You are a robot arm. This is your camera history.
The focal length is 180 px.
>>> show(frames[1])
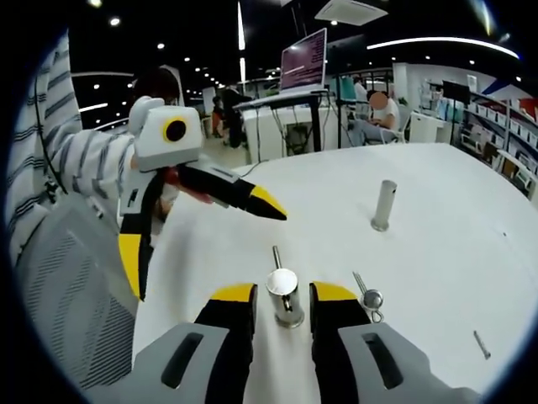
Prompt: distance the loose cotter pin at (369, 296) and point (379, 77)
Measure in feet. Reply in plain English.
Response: I'd say 20.5 feet.

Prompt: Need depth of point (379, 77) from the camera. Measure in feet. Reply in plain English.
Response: 12.2 feet.

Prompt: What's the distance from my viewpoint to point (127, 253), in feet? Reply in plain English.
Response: About 0.3 feet from the camera.

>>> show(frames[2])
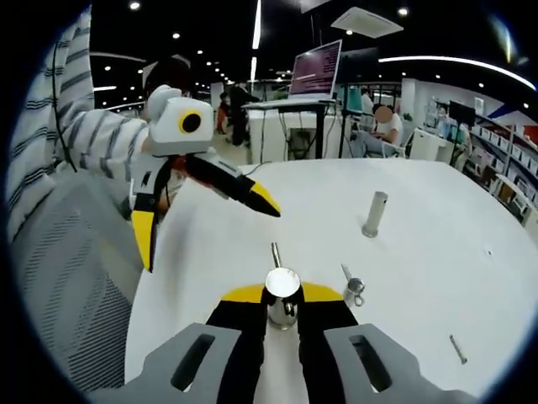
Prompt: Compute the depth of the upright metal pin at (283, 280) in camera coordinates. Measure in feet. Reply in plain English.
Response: Somewhere near 0.3 feet.

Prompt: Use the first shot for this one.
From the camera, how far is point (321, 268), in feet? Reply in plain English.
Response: 0.6 feet or so.

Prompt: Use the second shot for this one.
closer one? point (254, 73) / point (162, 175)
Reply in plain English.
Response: Point (162, 175) is closer.

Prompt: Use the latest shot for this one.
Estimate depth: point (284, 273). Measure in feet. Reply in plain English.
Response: About 0.3 feet from the camera.

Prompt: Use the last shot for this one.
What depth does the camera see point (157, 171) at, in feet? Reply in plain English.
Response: I'd say 0.5 feet.

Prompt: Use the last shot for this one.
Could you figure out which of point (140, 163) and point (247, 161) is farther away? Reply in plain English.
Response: Point (247, 161), by depth.

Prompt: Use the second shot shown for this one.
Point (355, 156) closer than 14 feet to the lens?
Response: yes

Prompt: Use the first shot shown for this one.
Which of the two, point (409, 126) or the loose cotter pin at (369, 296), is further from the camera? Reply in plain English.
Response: I think point (409, 126).

